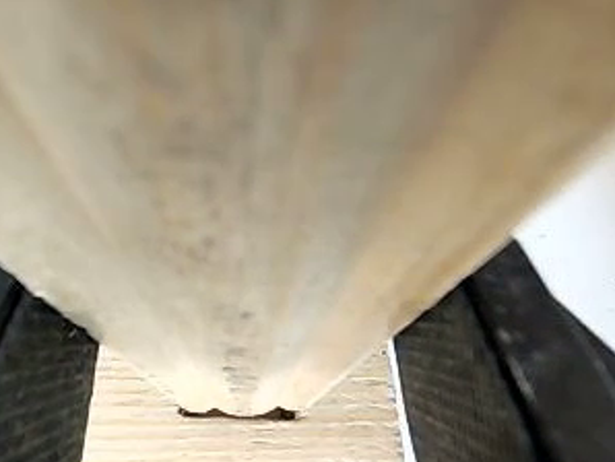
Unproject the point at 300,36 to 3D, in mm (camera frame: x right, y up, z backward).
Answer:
(-1, 15, -46)

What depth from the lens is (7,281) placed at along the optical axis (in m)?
0.065

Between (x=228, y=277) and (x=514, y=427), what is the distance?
0.099 feet

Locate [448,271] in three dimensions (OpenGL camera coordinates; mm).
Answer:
(15, -4, -70)

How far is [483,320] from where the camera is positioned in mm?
68

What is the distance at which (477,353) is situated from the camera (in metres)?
0.068

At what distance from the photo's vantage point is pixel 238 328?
75 mm

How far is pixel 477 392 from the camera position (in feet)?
0.224

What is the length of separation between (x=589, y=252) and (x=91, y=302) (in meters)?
0.268

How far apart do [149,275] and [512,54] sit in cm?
4.0

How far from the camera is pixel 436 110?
0.174 feet

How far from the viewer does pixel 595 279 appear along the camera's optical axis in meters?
0.286

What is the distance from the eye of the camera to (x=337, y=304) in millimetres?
73

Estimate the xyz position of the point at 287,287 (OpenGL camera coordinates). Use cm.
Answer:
(-0.2, -0.6, -6.9)

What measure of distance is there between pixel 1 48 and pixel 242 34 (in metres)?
0.018

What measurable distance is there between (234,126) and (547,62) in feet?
0.082

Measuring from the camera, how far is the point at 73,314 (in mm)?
72
